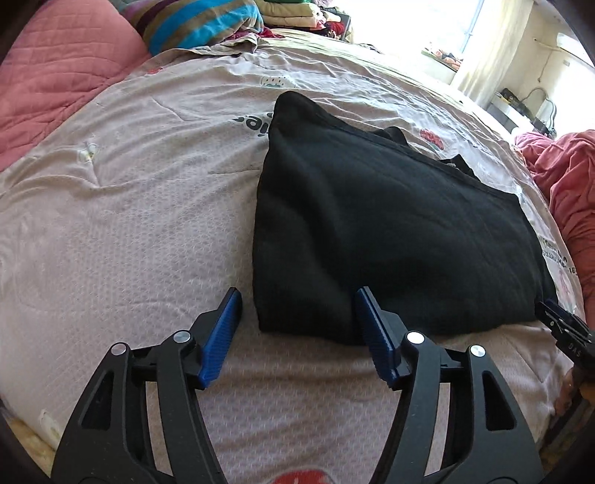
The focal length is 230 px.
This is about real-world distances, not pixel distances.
- Please give distance of pixel <156, 245> from pixel <212, 345>.
- 3.5 inches
- Tell me how much more distant pixel <457, 118> is than pixel <163, 408>.
- 18.0 inches
- pixel <156, 245> or pixel <212, 345> nearer to camera
- pixel <212, 345>
- Where along the depth axis is pixel <408, 127>, counting from the camera?
- 13.1 inches
- How far into the scene is pixel <275, 281>, counting from the camera?
- 4.2 inches
